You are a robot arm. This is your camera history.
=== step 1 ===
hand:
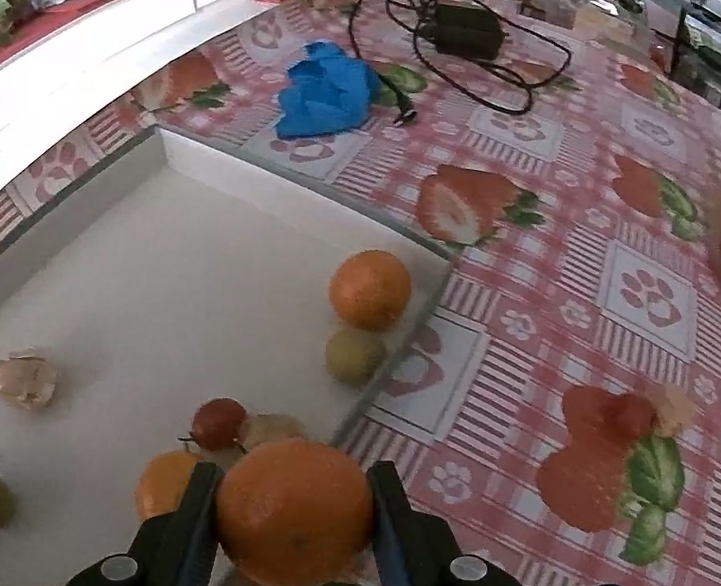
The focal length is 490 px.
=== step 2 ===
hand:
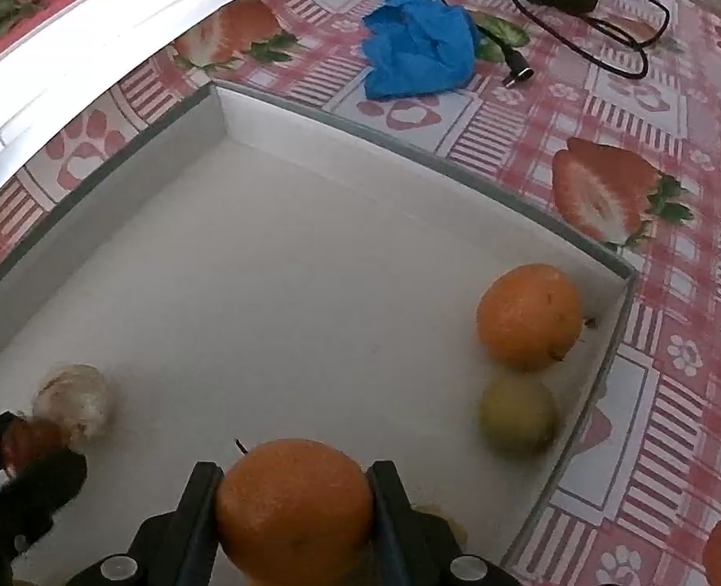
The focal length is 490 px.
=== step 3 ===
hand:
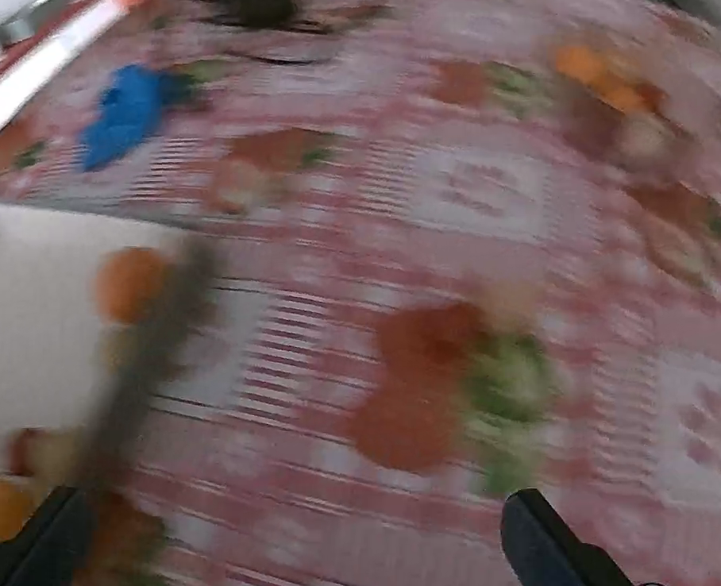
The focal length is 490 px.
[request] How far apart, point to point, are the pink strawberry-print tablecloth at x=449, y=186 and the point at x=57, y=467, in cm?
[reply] approximately 23.5 centimeters
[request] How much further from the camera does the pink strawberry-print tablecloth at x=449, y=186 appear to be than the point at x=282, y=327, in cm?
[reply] approximately 4.8 centimeters
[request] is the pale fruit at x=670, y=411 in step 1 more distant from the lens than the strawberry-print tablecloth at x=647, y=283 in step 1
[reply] no
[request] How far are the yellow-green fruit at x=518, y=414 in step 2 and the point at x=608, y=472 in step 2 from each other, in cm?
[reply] approximately 4.9 centimeters
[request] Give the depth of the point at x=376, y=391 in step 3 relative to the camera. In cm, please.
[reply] approximately 19.4 centimeters
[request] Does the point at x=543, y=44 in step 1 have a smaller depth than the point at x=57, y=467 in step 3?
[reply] no
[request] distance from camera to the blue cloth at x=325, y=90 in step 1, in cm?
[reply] approximately 36.3 centimeters
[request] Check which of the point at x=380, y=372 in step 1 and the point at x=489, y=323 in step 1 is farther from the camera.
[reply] the point at x=489, y=323 in step 1
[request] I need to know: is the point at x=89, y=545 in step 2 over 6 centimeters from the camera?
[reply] yes
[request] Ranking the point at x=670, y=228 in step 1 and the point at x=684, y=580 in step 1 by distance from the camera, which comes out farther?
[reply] the point at x=670, y=228 in step 1
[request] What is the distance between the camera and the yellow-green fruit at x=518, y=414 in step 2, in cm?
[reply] approximately 14.3 centimeters
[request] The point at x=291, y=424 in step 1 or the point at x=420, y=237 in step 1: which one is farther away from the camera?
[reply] the point at x=420, y=237 in step 1
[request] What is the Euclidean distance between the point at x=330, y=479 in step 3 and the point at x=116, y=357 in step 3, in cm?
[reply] approximately 10.5 centimeters
